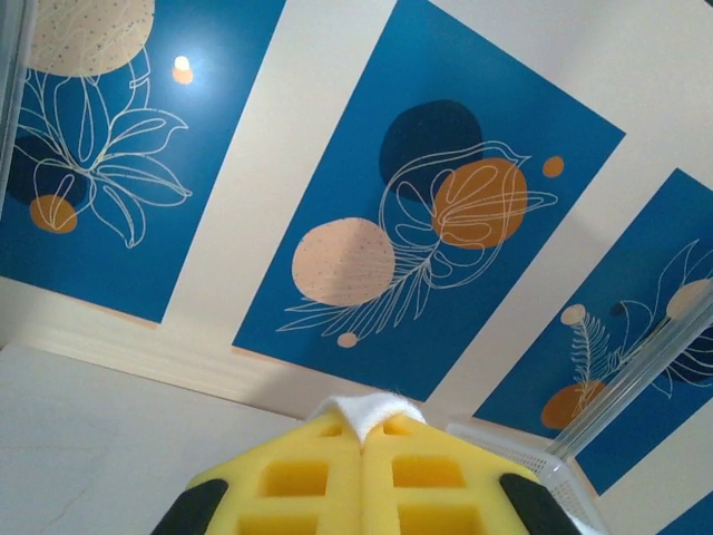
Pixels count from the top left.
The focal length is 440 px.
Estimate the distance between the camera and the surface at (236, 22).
537 mm.
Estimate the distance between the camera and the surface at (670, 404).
875 mm.
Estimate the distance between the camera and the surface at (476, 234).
729 mm.
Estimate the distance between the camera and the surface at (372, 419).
83 mm.
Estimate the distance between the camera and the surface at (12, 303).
680 mm.
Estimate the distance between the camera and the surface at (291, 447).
73 mm.
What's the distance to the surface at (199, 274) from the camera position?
699 mm.
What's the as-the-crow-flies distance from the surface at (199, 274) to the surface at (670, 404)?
938 mm.
